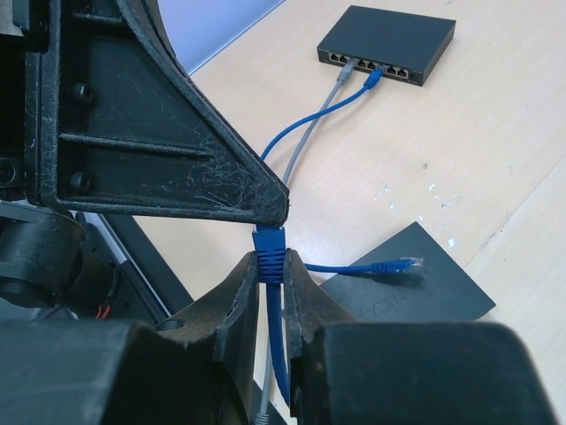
Of pixel (501,97) and pixel (75,205), the lower depth value goes to pixel (75,205).
Of pixel (248,232) and pixel (400,295), the one with the larger depth is pixel (248,232).
Pixel (141,166) appears at a camera distance of twelve centimetres.
The estimated depth of pixel (294,127) from the camera is forty-two centimetres.
The estimated depth of pixel (157,234) from the camera is forty-four centimetres.
